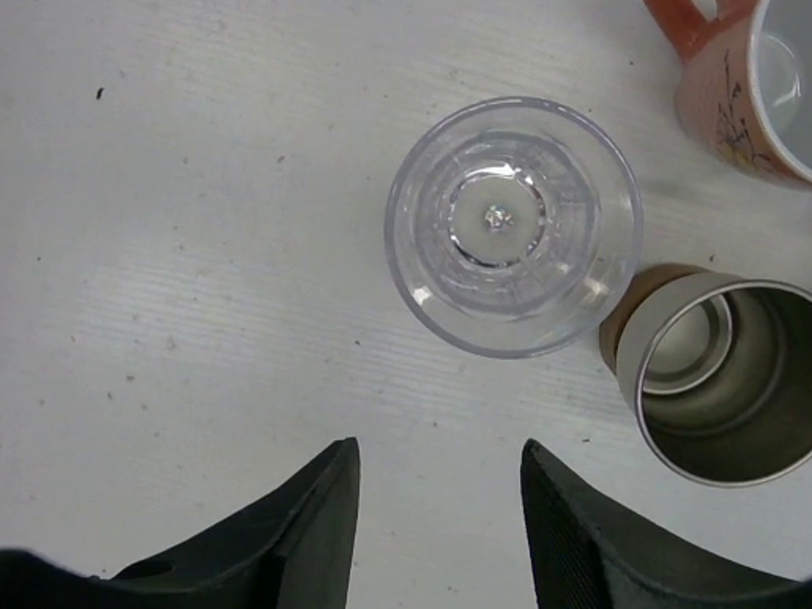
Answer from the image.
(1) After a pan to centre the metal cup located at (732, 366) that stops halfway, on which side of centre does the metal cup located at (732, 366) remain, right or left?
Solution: Right.
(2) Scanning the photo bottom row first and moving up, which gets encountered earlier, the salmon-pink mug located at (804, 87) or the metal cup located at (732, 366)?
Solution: The metal cup.
